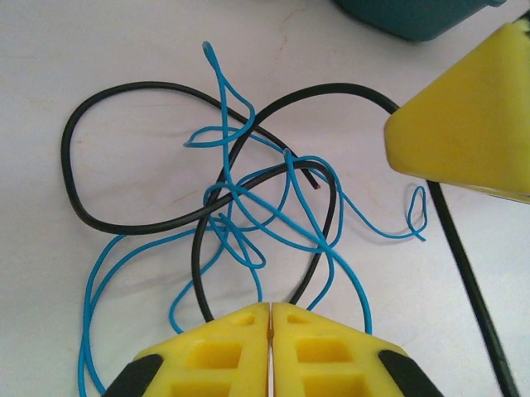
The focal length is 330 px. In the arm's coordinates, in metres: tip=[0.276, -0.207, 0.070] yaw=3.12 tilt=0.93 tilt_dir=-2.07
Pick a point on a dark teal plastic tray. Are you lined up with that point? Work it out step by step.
Dark teal plastic tray: pixel (412, 20)
Where the gripper would land if lowered vertically: (209, 318)
Gap right in the image: about 0.148 m
Gap up in the image: about 0.220 m
Image right, in the arm's axes = (cos(yaw), sin(yaw)) = (cos(3.12), sin(3.12)) = (-1.000, 0.022)
Image up, in the arm's axes = (-sin(yaw), cos(yaw)) = (-0.022, -1.000)
Move = gap right * image right + gap up * image up = 0.148 * (-1.000, 0.022) + 0.220 * (-0.022, -1.000) = (-0.153, -0.217) m
Target = tip + move = (0.276, -0.207) + (-0.153, -0.217) = (0.123, -0.424) m
Distance to move = sqrt((-0.153)^2 + (-0.217)^2) = 0.266 m
Lined up (within 0.02 m)? 0.266 >= 0.02, so no
